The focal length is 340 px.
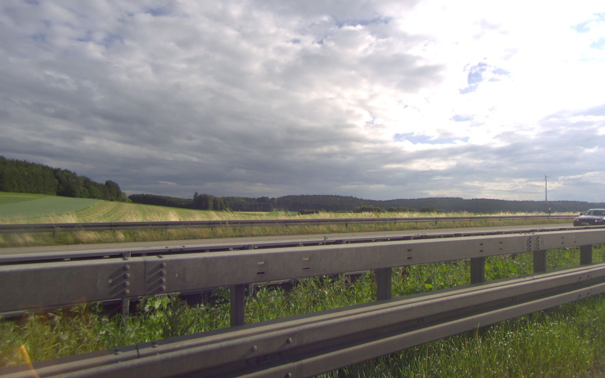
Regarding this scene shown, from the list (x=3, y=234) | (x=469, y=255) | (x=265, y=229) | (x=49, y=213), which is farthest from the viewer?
(x=265, y=229)

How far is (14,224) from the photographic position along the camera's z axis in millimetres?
12004

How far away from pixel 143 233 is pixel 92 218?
228 centimetres

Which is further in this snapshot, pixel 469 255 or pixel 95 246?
pixel 95 246

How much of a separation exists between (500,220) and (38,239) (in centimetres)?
3011

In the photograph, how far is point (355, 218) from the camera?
2042 centimetres

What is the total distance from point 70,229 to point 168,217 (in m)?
3.85

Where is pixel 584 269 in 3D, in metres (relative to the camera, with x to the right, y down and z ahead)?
(3.29, 0.91, 4.05)

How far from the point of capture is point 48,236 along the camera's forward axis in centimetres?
1249

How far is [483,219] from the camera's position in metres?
27.4

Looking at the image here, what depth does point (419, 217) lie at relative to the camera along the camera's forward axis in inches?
921

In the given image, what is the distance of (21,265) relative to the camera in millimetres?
7988

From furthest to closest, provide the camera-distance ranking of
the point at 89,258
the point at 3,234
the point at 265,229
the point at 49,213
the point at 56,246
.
the point at 265,229 > the point at 49,213 > the point at 3,234 > the point at 56,246 > the point at 89,258

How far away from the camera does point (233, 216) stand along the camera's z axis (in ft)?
54.6

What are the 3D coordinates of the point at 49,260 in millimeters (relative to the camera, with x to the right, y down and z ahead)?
(-6425, 1750, 8552)

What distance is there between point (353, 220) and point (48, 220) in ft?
48.1

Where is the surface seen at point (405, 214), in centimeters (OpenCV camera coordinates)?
(693, 164, 2317)

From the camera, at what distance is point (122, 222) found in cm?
1387

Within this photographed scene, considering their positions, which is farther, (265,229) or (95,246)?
(265,229)

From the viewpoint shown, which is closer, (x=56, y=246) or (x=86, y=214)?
(x=56, y=246)

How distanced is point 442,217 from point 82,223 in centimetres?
2179

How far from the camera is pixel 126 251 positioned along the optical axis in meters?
10.1

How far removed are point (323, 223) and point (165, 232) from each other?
862cm
